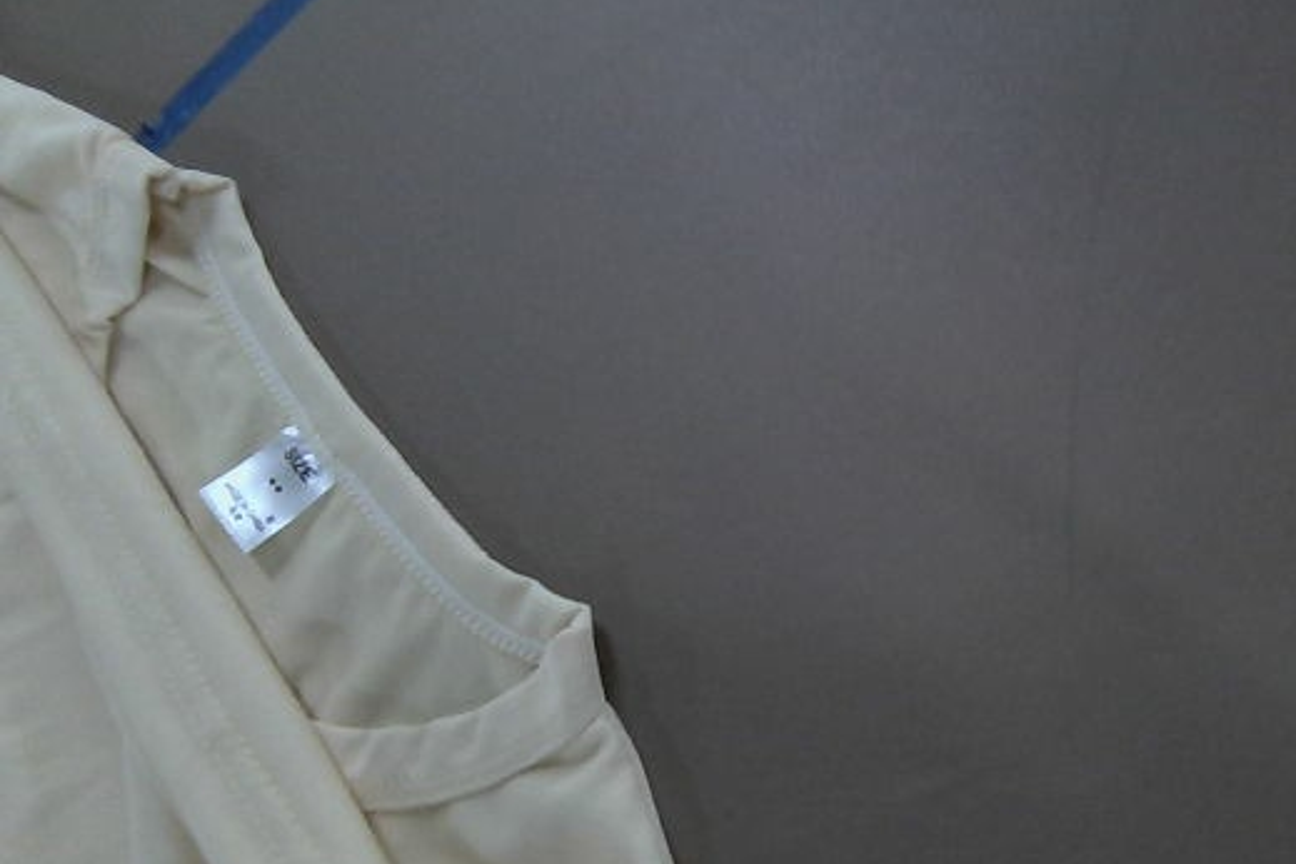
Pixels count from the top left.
### Depth of the small white neck label from the viewer? Answer in inches.
10.7 inches

### Can you tell whether the small white neck label is broader than 0.6 inches? Yes or no?
yes

